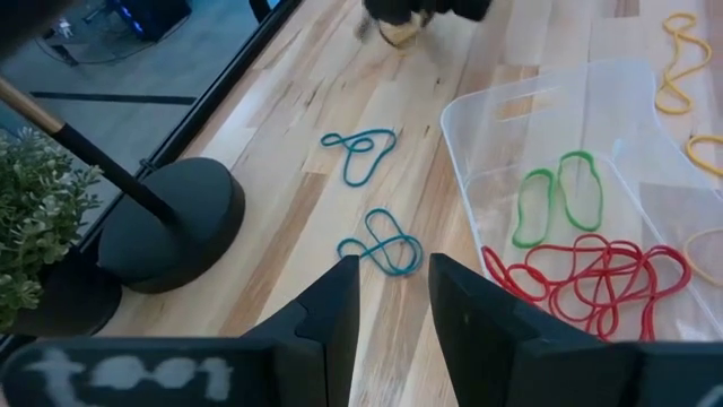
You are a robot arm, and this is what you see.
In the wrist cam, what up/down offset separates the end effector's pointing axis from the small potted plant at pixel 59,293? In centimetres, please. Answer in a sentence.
The gripper's vertical error to the small potted plant at pixel 59,293, expressed in its own frame, is 11.2 cm down.
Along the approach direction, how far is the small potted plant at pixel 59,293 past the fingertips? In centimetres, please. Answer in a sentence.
The along-axis distance from the fingertips to the small potted plant at pixel 59,293 works out to 15.7 cm.
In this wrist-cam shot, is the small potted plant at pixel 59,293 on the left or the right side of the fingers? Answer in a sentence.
The lateral correction needed for the small potted plant at pixel 59,293 is to the left.
